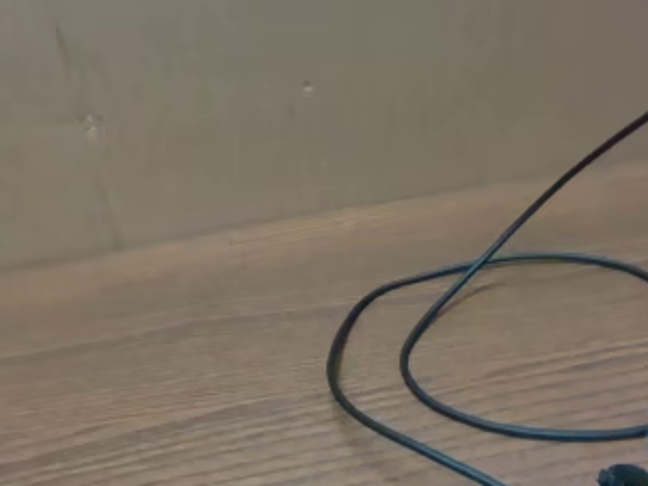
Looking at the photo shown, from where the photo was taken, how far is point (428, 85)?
0.603 m

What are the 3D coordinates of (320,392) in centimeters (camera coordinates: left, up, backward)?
(0.3, -8.7, -41.1)

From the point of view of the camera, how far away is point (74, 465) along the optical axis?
0.384 m

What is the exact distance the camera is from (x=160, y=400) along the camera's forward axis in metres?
0.426

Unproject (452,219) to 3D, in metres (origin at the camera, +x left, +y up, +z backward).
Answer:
(-0.104, 0.019, -0.587)

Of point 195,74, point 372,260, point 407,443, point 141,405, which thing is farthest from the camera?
point 195,74

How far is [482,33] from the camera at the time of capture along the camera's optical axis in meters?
0.589

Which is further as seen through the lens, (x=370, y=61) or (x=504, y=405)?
(x=370, y=61)

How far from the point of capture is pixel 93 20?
56.0 cm

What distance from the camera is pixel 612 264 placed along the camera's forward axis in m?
0.488

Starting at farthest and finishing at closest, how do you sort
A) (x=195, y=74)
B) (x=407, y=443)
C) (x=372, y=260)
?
(x=195, y=74), (x=372, y=260), (x=407, y=443)

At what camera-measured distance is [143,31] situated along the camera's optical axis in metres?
0.568

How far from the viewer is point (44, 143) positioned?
60.1 centimetres

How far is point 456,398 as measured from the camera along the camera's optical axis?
1.283 ft

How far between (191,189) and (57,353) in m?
0.200

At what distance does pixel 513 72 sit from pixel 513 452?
0.359m

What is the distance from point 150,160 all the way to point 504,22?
320 millimetres

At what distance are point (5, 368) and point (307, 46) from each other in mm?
346

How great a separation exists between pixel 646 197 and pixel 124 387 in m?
0.419

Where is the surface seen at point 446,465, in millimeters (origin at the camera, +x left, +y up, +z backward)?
(-58, -107, -343)

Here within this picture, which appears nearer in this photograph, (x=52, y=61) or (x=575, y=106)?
(x=52, y=61)

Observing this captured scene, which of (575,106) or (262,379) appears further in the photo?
(575,106)

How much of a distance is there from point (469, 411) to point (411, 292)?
129 millimetres
